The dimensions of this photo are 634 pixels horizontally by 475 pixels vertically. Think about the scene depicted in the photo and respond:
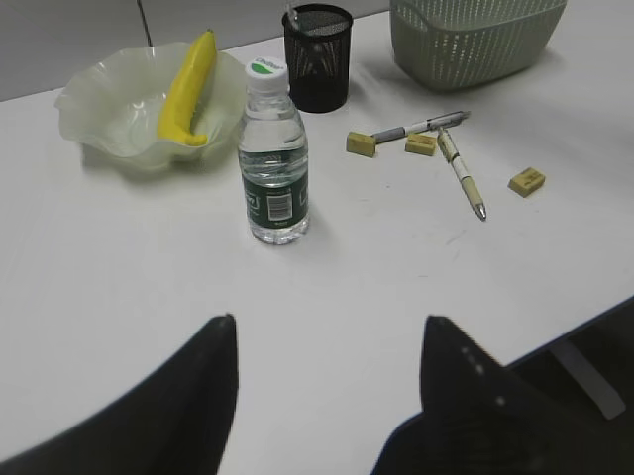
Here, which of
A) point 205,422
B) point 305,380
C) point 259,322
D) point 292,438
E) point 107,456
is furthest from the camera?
point 259,322

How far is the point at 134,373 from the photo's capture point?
372 millimetres

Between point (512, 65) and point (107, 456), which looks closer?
point (107, 456)

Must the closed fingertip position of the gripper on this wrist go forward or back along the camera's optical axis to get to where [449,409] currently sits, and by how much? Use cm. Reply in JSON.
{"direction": "back", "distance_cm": 2.2}

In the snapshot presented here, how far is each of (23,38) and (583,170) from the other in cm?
66.5

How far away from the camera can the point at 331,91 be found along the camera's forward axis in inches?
23.02

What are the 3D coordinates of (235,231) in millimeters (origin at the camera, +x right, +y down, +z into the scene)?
(-79, 12, 471)

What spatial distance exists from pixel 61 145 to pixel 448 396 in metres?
0.576

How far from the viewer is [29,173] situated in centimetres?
53.2

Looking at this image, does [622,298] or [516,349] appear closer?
[516,349]

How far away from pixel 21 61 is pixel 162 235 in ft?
1.103

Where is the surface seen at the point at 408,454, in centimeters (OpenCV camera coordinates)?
(6.2, 15.9, 33.1)

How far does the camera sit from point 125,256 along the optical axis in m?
0.451

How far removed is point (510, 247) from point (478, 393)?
0.400 m

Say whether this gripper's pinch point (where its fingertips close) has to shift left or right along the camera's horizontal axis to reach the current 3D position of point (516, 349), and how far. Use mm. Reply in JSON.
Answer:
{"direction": "right", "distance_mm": 153}

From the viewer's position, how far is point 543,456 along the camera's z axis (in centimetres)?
6.5

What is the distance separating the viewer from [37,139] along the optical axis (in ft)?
1.878

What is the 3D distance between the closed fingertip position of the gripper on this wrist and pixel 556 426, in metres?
0.057

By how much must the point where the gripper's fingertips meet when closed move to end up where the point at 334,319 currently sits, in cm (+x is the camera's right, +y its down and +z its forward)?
(1.1, 4.8, 28.3)

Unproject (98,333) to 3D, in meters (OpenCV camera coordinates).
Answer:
(-0.176, 0.093, 0.395)

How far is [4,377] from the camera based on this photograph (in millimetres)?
371

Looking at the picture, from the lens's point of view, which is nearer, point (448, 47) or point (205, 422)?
point (205, 422)

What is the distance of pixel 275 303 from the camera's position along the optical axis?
414 mm

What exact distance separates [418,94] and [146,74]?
34.3 centimetres

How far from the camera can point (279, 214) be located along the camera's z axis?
1.385ft

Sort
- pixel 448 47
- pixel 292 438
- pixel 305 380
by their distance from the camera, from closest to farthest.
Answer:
pixel 292 438 < pixel 305 380 < pixel 448 47

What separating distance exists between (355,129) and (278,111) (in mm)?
228
